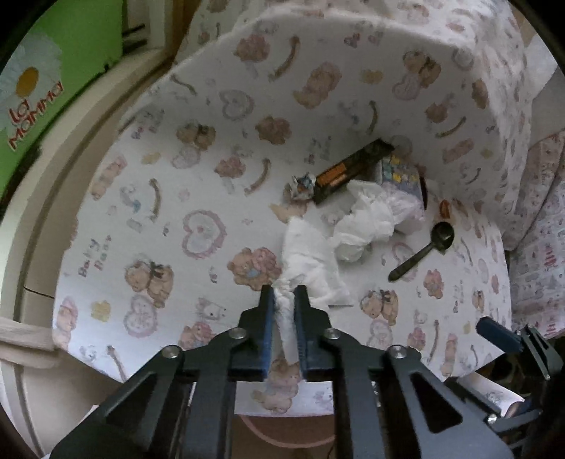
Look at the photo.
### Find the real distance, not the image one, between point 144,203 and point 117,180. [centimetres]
Straight line: 4.2 centimetres.

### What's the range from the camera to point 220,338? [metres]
0.076 metres, roughly.

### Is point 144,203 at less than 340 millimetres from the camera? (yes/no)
yes

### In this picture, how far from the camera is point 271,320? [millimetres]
Approximately 92 millimetres.

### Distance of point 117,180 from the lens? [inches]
It's about 5.6 inches away.

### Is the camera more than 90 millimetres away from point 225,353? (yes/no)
no

